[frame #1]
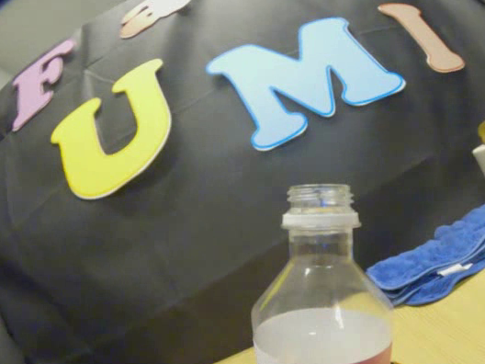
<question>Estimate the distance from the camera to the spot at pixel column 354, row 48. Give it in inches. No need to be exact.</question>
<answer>24</answer>
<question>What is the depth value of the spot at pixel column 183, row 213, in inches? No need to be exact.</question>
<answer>23</answer>
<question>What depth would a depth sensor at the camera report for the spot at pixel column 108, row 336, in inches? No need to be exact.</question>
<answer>22</answer>
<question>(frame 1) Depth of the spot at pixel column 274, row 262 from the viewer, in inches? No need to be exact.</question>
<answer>21</answer>
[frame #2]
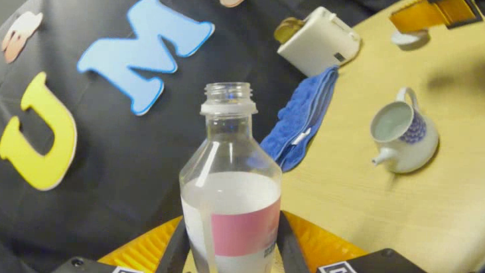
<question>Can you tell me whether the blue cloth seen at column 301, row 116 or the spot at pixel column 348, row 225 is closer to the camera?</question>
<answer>spot at pixel column 348, row 225</answer>
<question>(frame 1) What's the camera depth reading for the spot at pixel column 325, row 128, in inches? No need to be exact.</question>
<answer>23</answer>
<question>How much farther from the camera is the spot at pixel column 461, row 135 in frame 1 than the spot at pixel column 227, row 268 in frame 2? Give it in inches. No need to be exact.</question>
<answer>17</answer>
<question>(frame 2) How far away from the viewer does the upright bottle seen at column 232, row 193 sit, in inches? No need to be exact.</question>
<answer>4</answer>
